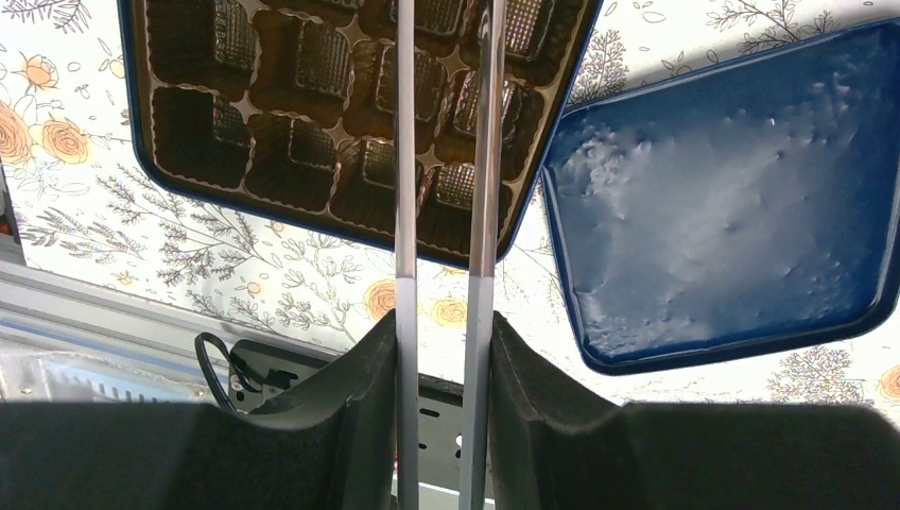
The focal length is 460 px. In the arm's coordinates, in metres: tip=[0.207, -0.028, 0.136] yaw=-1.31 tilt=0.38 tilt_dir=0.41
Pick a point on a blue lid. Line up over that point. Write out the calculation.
Blue lid: pixel (720, 174)
Going straight down, the gripper lands at: (461, 192)
Error right in the image ≈ 0.140 m
Error up in the image ≈ 0.010 m
Image right, in the arm's axes = (cos(yaw), sin(yaw)) = (cos(-1.31), sin(-1.31)) = (0.258, -0.966)
Image up, in the arm's axes = (-sin(yaw), cos(yaw)) = (0.966, 0.258)
Move = error right × image right + error up × image up = 0.140 × (0.258, -0.966) + 0.010 × (0.966, 0.258) = (0.046, -0.133) m
Target = tip + move = (0.207, -0.028) + (0.046, -0.133) = (0.253, -0.161) m
Length of the move = √(0.046² + (-0.133)²) = 0.141 m
Lined up before the move (within 0.02 m)? 0.141 ≥ 0.02, so no
